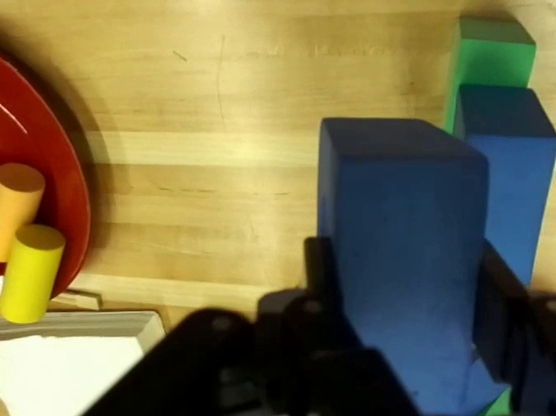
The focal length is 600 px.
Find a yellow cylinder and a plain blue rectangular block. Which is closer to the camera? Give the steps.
Yellow cylinder: at (37, 250), depth ~ 45.7 cm
Plain blue rectangular block: at (401, 174), depth ~ 14.2 cm
Depths: 14.2 < 45.7
Closer: plain blue rectangular block
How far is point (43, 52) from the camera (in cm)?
43.7
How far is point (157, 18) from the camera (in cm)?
40.7
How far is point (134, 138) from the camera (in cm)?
45.2
